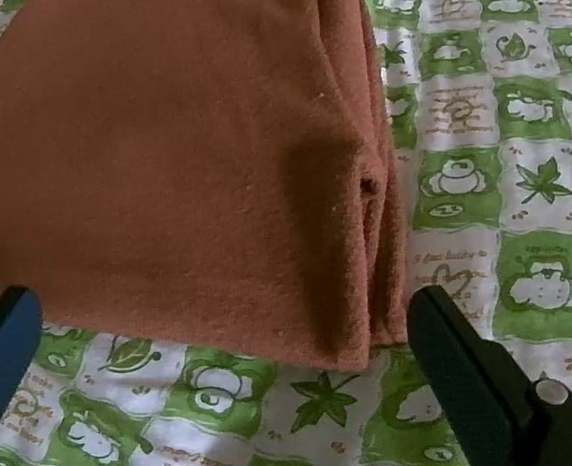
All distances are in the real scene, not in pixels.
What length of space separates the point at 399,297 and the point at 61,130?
16.6 centimetres

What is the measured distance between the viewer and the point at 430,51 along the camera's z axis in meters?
0.255

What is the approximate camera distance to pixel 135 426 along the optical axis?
0.175 m

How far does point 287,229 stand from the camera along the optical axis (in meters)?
0.178

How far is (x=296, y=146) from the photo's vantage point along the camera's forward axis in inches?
7.24

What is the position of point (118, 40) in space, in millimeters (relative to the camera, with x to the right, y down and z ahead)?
(-90, -102, 232)

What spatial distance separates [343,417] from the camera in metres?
0.167

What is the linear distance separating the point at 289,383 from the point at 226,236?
0.207ft

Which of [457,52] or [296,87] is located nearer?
[296,87]

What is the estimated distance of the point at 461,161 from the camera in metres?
0.208

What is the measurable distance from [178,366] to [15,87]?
0.566 ft

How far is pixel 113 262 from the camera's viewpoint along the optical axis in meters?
0.180

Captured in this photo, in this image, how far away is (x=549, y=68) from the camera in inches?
8.71

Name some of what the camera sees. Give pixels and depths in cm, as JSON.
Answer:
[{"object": "rust-brown folded cloth", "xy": [166, 151], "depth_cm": 19.3}]

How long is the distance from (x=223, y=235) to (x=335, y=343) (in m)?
0.058

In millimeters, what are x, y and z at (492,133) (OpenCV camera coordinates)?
(99, -44, 211)

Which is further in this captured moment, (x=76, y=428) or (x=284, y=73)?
(x=284, y=73)

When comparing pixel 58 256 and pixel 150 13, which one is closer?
pixel 58 256
